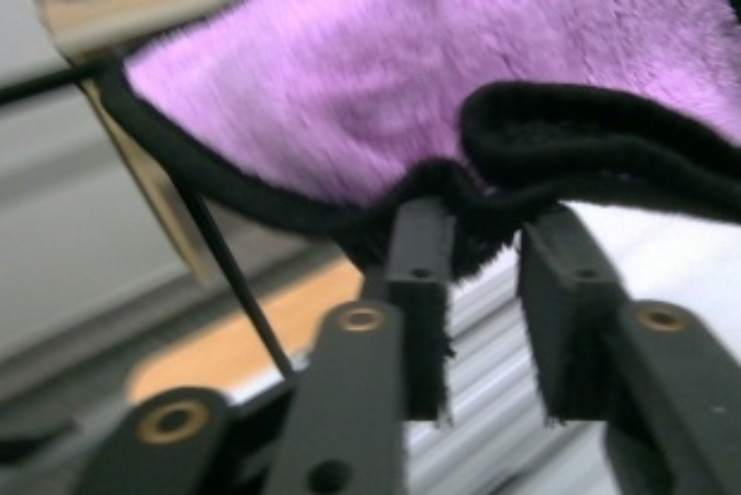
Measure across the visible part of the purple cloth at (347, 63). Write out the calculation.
Real size ≈ 16.1 cm
Edge pixels: (140, 94), (729, 9)
Size in pixels = √((729 - 140)² + (94 - 9)²) = 595 px
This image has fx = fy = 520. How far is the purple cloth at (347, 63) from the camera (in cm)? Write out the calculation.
Distance from the camera = focal length · real size / size in pixels = 520 · 16.1 / 595 = 14.1 cm
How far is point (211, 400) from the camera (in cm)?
5.6
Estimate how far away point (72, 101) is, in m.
1.100
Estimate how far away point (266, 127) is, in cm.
11.7
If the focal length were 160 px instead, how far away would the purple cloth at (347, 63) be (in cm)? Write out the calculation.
Distance from the camera = focal length · real size / size in pixels = 160 · 16.1 / 595 = 4.3 cm
